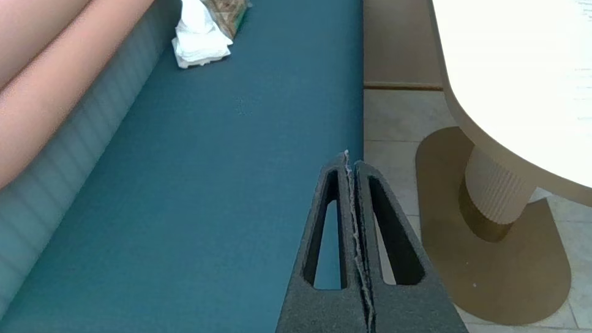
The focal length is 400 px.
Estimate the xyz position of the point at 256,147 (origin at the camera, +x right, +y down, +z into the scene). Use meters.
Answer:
(-0.074, -0.034, 0.759)

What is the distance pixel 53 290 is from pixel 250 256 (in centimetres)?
28.6

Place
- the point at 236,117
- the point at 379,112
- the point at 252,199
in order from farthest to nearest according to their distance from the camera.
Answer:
1. the point at 379,112
2. the point at 236,117
3. the point at 252,199

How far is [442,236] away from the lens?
114.4cm

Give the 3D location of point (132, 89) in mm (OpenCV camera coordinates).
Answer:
(-358, -168, 894)

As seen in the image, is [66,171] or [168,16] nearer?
[66,171]

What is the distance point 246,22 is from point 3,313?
2.809 ft

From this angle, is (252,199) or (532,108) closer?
(532,108)

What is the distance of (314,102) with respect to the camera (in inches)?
33.29

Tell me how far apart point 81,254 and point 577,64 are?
2.323ft

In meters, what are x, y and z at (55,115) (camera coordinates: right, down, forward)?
(-0.359, -0.075, 0.611)

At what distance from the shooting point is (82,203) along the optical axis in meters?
0.691

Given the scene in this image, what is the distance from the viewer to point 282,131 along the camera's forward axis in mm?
788

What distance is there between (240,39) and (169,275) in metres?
0.677

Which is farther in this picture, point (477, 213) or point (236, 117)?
point (477, 213)

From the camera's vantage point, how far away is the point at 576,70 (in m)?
0.415

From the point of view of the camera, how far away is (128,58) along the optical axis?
2.891 feet

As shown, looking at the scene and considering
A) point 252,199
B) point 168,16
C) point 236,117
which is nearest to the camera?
point 252,199

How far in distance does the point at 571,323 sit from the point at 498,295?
17.6 cm

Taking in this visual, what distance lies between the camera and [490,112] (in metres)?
0.371

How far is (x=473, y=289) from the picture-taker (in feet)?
3.364

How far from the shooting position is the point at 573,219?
1.151 metres

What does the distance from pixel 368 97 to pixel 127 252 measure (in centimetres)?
121.0
